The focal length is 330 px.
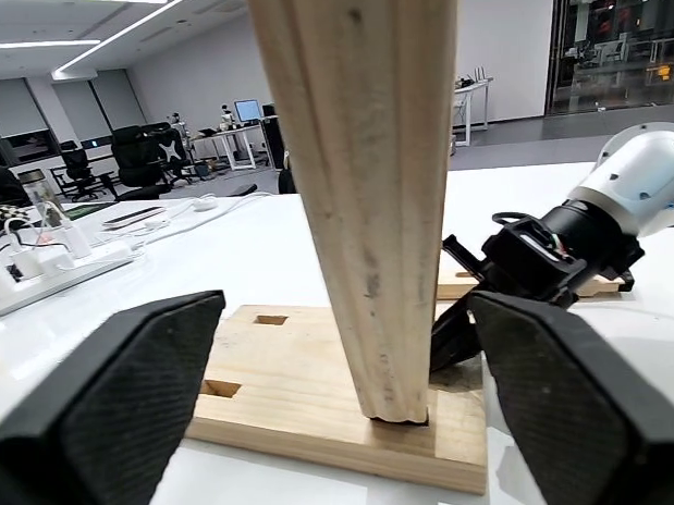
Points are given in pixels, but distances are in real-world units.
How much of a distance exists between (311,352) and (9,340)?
1.497 ft

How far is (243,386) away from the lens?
23.7 centimetres

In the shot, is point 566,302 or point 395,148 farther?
point 566,302

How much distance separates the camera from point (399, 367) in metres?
0.14

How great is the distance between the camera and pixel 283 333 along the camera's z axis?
28.7 centimetres

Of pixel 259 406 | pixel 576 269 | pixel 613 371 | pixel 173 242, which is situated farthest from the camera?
pixel 173 242

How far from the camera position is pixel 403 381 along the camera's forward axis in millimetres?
150

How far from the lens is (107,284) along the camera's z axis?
549mm

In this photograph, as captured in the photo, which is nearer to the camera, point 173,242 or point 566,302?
point 566,302

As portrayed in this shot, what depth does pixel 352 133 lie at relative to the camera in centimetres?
8.1

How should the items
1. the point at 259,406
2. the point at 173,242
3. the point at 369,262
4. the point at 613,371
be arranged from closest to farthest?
the point at 613,371
the point at 369,262
the point at 259,406
the point at 173,242

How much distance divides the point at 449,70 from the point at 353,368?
0.410 ft

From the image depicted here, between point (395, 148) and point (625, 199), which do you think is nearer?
point (395, 148)

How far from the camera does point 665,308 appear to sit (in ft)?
0.85

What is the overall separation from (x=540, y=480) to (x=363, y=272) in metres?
0.07

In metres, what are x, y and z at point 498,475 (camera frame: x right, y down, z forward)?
(0.089, 0.123, 0.172)

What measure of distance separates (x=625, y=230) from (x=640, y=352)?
0.324 feet

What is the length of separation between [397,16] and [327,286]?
0.265 ft

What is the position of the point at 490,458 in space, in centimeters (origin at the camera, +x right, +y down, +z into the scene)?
(8.9, 11.9, 18.1)

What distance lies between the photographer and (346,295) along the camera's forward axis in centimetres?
11.9

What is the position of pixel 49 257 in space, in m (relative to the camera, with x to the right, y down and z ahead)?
(-0.486, 0.009, 0.567)

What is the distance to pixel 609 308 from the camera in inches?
10.76

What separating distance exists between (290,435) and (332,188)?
0.550 ft
